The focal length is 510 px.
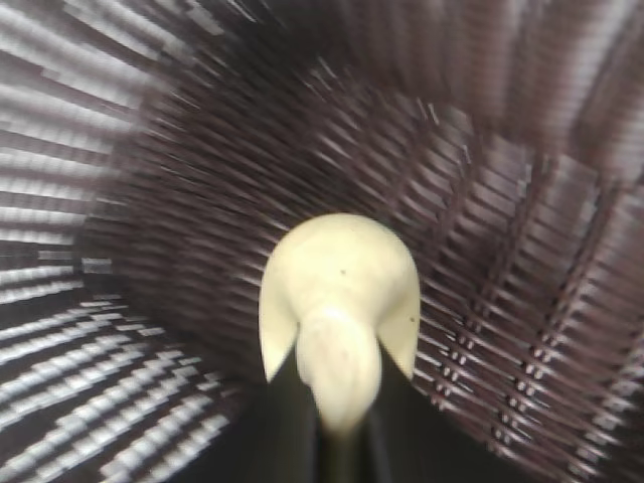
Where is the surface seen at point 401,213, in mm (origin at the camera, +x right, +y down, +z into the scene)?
(28, -6, 190)

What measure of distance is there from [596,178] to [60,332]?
0.634ft

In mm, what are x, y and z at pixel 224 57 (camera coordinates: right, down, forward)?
(-41, -70, 211)

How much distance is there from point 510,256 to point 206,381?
0.117 metres

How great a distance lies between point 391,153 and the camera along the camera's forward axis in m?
0.193

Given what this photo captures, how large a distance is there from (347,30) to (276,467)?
15.0 cm

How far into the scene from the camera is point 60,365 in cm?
17.2

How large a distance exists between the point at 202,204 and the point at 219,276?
3.0 centimetres

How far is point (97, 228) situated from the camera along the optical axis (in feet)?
0.703

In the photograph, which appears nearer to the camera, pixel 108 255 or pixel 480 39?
pixel 480 39

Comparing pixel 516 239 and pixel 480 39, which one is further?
pixel 516 239

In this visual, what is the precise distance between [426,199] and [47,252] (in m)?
0.147

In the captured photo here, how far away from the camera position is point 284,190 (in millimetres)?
200

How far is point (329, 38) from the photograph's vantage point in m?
0.191

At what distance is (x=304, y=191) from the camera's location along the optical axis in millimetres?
199

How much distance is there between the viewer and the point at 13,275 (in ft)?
0.624

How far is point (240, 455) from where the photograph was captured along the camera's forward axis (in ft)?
0.228

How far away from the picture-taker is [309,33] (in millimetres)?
196

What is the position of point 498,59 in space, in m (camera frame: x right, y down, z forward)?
(0.049, -0.048, 0.147)

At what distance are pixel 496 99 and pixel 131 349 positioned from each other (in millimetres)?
153
